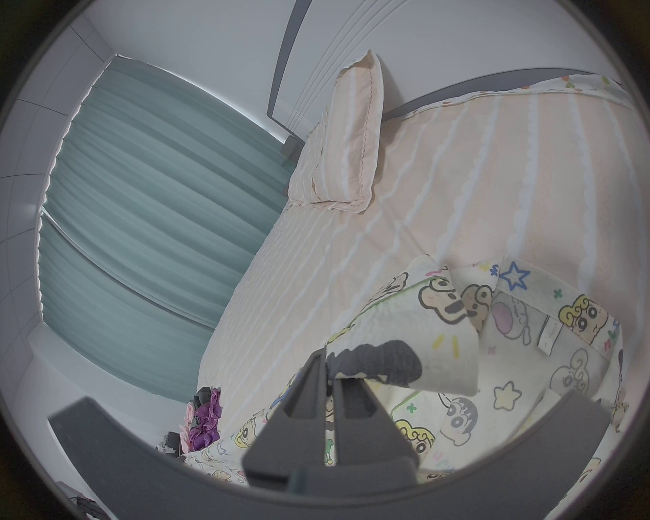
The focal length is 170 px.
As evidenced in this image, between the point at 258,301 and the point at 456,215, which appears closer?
the point at 456,215

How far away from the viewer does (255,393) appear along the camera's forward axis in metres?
0.334

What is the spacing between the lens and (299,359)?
0.280 meters

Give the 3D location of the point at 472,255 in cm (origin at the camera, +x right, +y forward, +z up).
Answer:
(15.4, 14.9, 0.5)

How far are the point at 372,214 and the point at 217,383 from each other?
892 mm

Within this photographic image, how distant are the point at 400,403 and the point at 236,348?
65.2 centimetres

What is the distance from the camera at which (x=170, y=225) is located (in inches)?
43.02

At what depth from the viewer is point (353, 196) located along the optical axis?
38.5 centimetres

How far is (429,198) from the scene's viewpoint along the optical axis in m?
0.229

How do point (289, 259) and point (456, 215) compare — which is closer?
point (456, 215)

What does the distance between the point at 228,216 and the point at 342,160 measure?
122.6 cm

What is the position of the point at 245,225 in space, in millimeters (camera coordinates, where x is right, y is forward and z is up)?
(-657, 1356, 288)

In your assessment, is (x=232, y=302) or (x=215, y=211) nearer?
(x=232, y=302)

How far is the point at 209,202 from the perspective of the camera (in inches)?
46.53

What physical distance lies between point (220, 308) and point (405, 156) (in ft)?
5.711

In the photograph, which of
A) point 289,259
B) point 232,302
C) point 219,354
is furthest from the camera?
point 232,302

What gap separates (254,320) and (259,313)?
0.128 feet

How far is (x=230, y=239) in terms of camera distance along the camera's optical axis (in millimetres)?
1331

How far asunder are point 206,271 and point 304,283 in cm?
132.5

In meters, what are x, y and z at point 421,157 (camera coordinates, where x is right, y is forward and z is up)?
(0.183, 0.274, 0.194)

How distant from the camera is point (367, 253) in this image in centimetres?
27.7

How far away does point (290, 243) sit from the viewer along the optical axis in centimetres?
63.2

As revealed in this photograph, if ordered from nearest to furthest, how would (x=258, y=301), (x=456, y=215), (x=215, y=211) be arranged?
(x=456, y=215)
(x=258, y=301)
(x=215, y=211)
